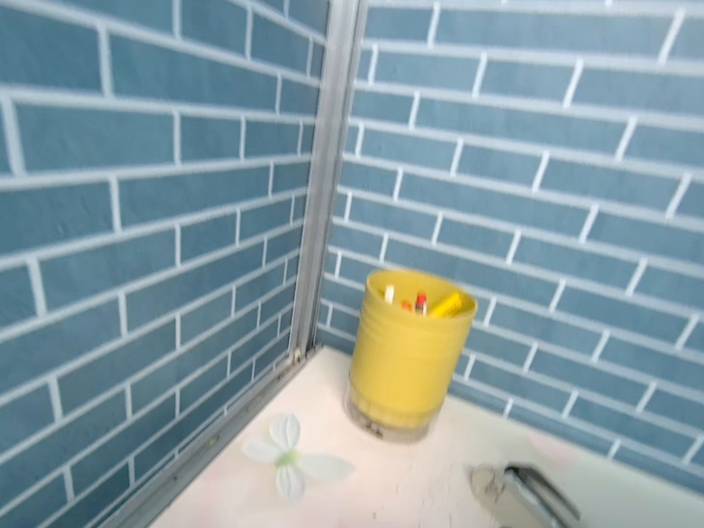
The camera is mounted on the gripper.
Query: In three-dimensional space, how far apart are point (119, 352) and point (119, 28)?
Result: 8.7 inches
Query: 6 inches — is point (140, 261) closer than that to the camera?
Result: no
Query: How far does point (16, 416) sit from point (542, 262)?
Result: 20.7 inches
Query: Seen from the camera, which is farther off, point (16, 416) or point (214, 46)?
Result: point (214, 46)
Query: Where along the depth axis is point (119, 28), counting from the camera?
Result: 9.9 inches
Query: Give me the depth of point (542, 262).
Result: 19.6 inches
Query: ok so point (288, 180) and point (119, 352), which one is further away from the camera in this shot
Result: point (288, 180)
